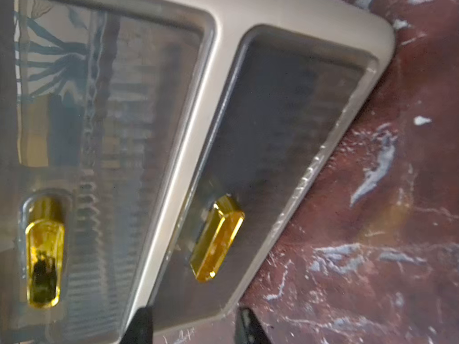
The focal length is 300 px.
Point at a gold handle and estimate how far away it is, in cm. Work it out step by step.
Position in the image: (44, 229)
Endpoints: (27, 252), (63, 252)
Span in the image = 63 - 27 = 36 px
True span: about 1.3 cm
Distance from the camera = focal length * true span / span in the image = 300 * 1.3 / 36 = 10.8 cm
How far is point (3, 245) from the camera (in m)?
0.113
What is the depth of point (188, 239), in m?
0.146
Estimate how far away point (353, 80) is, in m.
0.125
